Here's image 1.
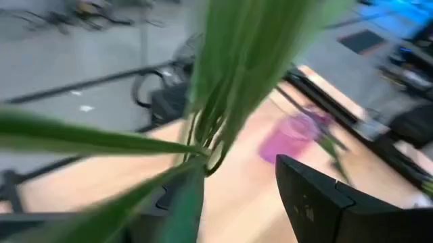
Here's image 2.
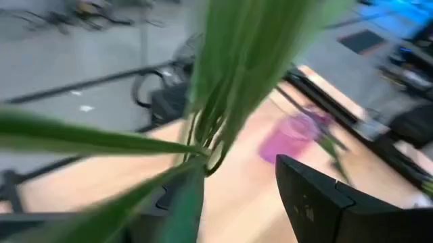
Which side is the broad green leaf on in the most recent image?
Left
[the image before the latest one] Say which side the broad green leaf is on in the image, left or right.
Left
